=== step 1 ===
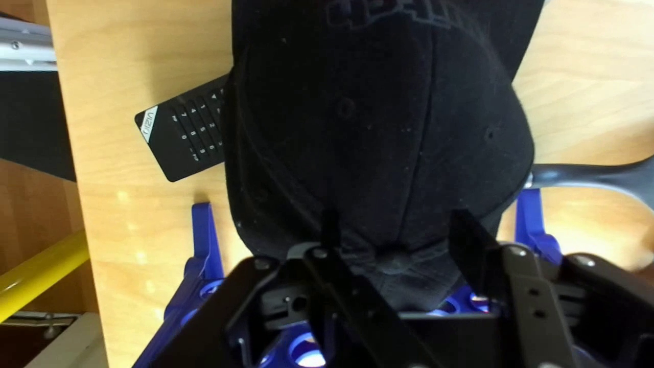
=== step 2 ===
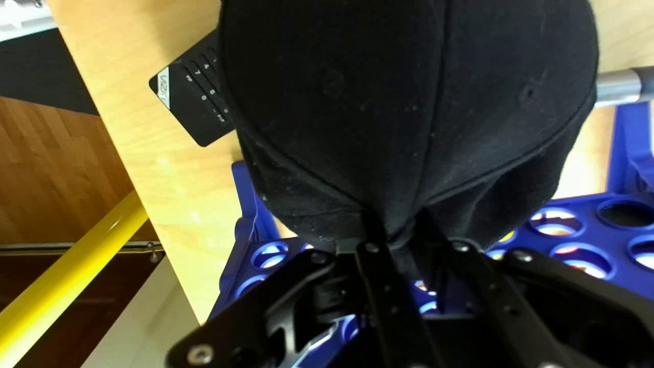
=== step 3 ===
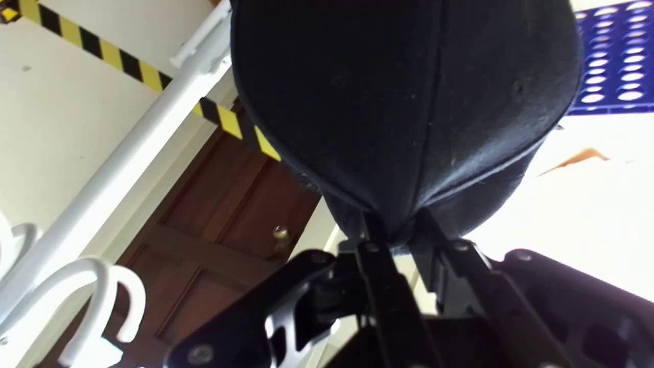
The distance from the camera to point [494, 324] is 8.5 cm.
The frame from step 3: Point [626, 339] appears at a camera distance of 9.4 cm.
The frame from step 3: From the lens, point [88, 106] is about 145.1 cm away.
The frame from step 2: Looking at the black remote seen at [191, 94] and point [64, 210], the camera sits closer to the black remote seen at [191, 94].
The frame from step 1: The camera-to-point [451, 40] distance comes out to 16.1 cm.
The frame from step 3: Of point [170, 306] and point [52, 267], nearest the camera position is point [52, 267].
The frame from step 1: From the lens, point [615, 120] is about 28.3 cm away.
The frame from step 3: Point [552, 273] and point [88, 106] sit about 170.7 cm from each other.
